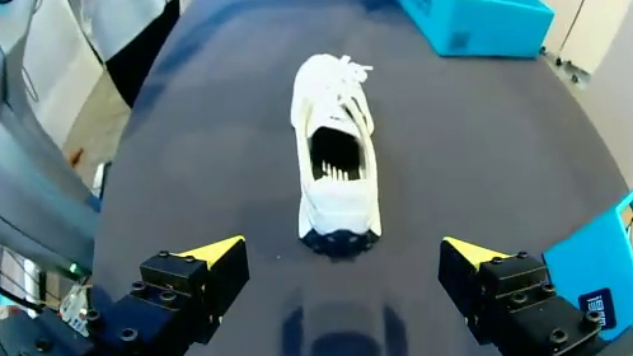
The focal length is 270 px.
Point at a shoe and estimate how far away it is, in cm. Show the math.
Position in the image: (331, 117)
Endpoints: (299, 157), (373, 153)
Size in the image = sqrt((373 - 299)^2 + (157 - 153)^2) = 74 px
Real size ≈ 7.4 cm
Depth = focal length * real size / size in the image = 270 * 7.4 / 74 = 27.0 cm
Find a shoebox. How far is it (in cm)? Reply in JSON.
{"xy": [467, 6], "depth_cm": 40.7}
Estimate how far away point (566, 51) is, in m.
1.744
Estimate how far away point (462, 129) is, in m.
0.392
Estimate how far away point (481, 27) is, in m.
0.446
